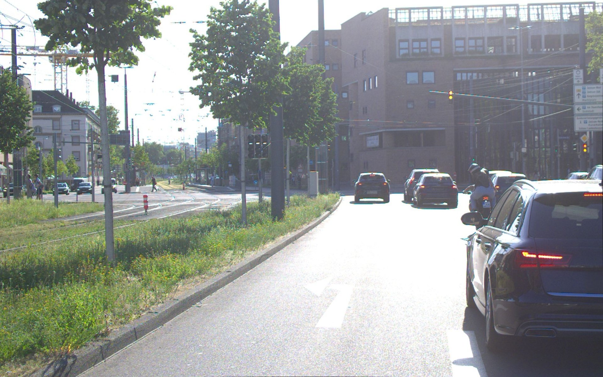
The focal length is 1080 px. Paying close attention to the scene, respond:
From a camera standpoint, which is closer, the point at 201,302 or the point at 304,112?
the point at 201,302

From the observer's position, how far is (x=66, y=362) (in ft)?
26.3

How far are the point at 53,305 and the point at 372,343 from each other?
316 centimetres

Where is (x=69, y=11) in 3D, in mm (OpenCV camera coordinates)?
(-2812, -2111, 13181)

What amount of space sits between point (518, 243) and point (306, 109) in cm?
2798

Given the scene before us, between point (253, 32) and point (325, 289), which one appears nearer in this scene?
point (325, 289)

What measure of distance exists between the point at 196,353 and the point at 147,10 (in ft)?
20.2

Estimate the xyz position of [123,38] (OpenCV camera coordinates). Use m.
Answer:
(-2.21, -1.82, 13.51)

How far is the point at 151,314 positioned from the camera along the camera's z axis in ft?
34.9

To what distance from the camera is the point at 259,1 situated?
84.1 feet

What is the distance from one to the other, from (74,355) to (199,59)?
18.2 m

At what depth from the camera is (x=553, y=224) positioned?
7812 millimetres

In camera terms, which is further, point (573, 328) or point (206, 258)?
point (206, 258)

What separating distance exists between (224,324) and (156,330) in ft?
3.75

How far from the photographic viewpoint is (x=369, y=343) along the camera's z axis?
9683 millimetres

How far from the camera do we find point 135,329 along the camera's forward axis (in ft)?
31.5

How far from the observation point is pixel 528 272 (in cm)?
791

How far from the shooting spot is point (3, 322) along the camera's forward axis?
31.7ft

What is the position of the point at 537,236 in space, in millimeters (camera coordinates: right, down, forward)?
(1791, 384, 8098)

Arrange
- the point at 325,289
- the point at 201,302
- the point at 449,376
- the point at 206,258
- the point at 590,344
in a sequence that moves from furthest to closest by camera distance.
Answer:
the point at 206,258 > the point at 325,289 > the point at 201,302 > the point at 449,376 > the point at 590,344

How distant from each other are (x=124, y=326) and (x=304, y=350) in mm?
1760

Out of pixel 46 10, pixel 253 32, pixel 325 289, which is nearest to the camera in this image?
pixel 46 10

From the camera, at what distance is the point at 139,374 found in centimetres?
816
